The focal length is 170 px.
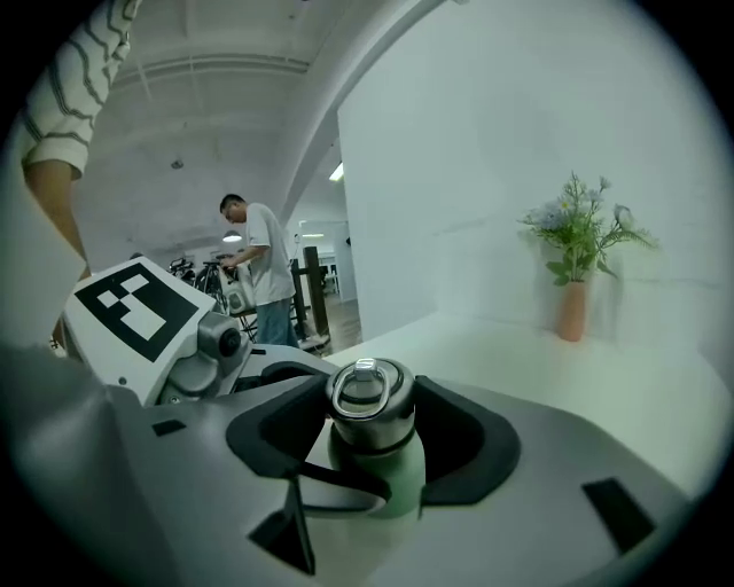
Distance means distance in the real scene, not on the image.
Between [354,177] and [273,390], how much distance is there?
111.1 cm

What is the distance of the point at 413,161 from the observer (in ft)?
1.822

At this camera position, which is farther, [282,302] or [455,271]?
[282,302]

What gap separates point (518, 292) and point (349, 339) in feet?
7.292

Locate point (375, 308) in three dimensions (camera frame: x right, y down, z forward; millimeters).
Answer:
(40, 90, 976)

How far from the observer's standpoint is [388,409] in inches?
3.29

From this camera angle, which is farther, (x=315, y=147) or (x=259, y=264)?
(x=315, y=147)

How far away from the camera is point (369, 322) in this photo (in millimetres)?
1060

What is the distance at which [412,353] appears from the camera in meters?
0.360

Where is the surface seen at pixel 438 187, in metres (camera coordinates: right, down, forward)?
(0.234, -0.354, 0.504)

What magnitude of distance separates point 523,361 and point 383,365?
32.2 centimetres

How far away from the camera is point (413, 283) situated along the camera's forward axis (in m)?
0.693

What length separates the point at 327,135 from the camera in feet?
3.931

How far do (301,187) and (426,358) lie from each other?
2643mm

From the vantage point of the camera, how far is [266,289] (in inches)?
44.20

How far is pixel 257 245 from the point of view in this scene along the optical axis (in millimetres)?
1000

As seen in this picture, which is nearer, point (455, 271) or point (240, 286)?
point (455, 271)

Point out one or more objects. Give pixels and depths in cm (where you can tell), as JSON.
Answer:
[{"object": "steel ring-topped lid", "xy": [371, 401]}, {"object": "person", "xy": [263, 269], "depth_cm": 110.4}]
